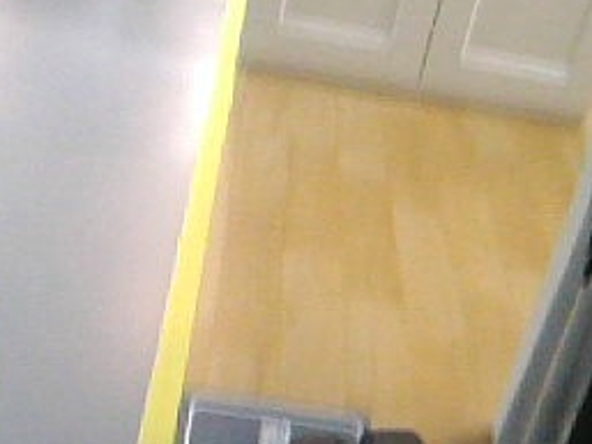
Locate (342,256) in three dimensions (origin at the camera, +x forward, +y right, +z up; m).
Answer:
(2.264, 0.092, -0.069)

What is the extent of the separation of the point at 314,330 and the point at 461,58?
118.6 centimetres

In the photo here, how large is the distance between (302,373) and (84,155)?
0.792 metres

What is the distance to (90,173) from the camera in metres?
2.379

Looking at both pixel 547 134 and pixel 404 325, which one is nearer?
pixel 404 325

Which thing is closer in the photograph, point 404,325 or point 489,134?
point 404,325

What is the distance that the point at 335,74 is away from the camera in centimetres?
298.6

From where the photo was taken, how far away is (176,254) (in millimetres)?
2163

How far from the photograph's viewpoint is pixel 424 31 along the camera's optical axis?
9.593 ft

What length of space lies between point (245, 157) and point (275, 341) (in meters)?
0.676

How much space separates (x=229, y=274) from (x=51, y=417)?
51.0 cm

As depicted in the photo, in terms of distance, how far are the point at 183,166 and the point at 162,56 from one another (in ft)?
1.871

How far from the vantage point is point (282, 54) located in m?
2.960

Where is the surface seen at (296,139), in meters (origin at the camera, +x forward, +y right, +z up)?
(2.679, 0.000, 0.195)

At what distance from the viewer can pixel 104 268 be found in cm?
209.5

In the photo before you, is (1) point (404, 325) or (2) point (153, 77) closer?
(1) point (404, 325)

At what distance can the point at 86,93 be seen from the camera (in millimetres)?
2682

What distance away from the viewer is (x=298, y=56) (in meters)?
2.962

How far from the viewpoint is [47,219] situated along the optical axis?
7.246 feet

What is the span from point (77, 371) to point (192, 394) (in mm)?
186

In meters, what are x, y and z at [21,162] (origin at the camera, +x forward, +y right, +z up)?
(2.377, -0.562, 0.123)
